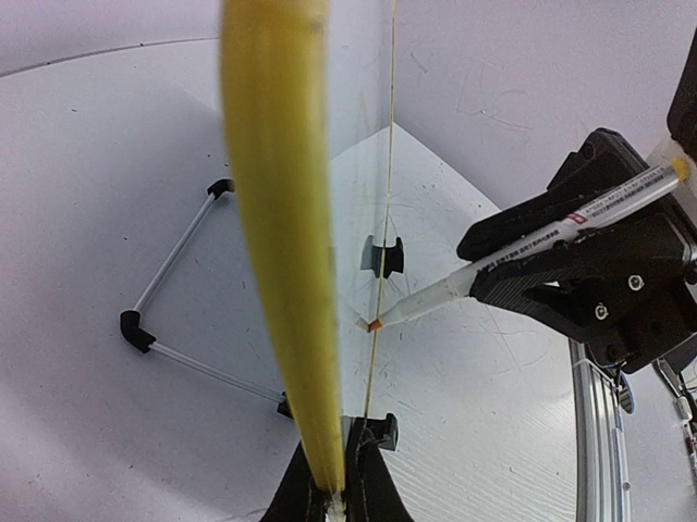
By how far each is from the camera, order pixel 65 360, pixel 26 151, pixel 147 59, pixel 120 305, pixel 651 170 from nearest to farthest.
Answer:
1. pixel 651 170
2. pixel 65 360
3. pixel 120 305
4. pixel 26 151
5. pixel 147 59

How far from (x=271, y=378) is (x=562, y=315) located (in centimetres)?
16.6

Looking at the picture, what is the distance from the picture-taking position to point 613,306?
0.120m

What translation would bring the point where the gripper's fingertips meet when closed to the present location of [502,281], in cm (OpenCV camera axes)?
(5.1, -4.3, 1.4)

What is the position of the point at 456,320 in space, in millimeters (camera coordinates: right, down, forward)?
(116, 65, 349)

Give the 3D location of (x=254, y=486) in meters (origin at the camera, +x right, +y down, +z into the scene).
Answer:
(-0.045, 0.124, 0.167)

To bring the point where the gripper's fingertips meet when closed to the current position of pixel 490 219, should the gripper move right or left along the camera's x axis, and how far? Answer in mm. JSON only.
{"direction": "right", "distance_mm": 50}

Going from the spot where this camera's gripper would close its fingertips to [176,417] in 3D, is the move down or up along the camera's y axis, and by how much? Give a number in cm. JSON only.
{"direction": "down", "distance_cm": 3.5}

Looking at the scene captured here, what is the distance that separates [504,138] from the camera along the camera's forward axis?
0.604 meters

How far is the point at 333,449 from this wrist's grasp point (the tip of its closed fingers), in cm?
4.1

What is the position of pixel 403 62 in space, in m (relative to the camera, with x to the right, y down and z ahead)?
(0.118, -0.352, 0.613)

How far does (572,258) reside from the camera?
0.102 m

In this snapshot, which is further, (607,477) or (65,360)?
(607,477)

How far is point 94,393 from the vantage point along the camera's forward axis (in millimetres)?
155

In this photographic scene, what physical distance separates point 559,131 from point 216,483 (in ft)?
2.273

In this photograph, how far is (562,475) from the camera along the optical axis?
27.4cm

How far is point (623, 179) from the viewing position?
118 millimetres

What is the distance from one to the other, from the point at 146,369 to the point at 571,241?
0.684 ft

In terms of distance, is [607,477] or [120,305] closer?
[120,305]

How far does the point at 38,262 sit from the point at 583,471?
512 millimetres

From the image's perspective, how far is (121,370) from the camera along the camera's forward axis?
17.2cm

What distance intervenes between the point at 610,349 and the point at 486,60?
1.926 ft

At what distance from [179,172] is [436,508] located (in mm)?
327

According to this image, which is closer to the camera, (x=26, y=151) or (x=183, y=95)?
(x=26, y=151)

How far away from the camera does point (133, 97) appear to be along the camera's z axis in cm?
32.8

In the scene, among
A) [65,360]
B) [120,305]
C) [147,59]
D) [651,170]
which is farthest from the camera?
[147,59]

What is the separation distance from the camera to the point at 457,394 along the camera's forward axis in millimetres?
284
